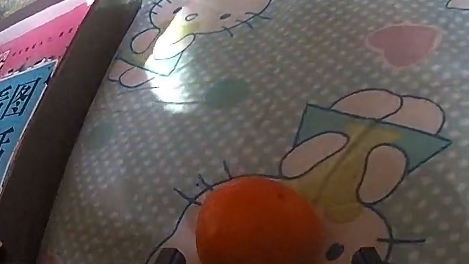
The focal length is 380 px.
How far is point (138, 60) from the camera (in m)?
0.229
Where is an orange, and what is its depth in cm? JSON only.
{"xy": [259, 237], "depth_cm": 11.5}
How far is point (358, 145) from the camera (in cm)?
14.8
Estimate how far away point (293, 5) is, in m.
0.207
